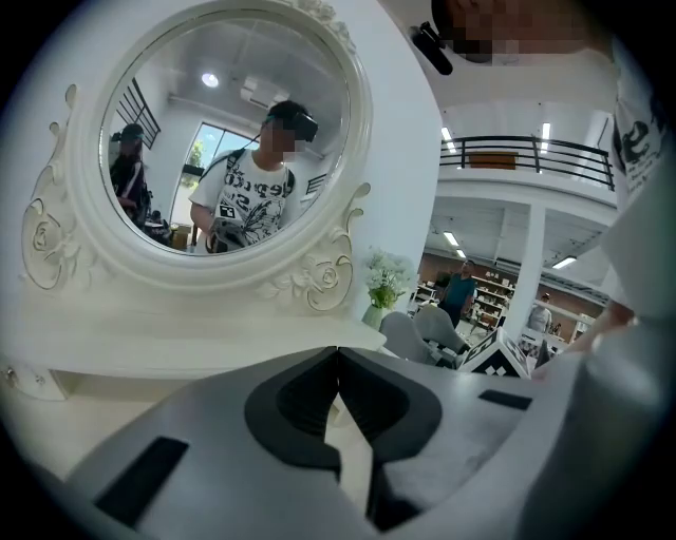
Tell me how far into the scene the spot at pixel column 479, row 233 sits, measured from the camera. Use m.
Roughly 3.241 m

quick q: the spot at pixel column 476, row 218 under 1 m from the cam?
No

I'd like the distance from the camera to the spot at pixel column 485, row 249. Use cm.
Roughly 327.4 cm

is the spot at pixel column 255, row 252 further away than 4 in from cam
Yes

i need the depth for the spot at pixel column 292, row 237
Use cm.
Roughly 25.9 cm

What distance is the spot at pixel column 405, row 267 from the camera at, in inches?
Roughly 14.0 in

